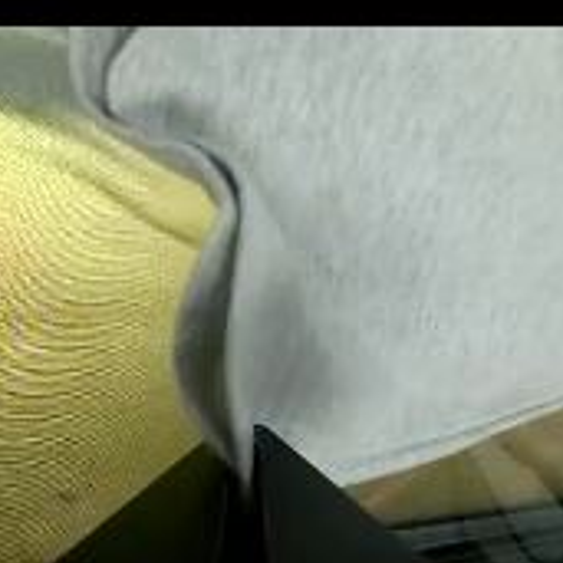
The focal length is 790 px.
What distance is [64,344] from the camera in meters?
0.187

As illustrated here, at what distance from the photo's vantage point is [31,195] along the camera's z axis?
6.62 inches

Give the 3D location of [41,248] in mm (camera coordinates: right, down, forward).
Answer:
(-54, -7, 175)

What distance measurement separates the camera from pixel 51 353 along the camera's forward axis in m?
0.187

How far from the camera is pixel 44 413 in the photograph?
193 millimetres

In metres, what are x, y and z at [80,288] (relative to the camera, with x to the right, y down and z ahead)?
(-0.047, 0.001, 0.183)

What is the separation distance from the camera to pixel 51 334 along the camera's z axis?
0.606ft

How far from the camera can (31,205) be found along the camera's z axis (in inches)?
6.66

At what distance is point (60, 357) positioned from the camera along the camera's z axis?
0.188m

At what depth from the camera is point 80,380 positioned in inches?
7.61

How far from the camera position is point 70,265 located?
17.9 cm
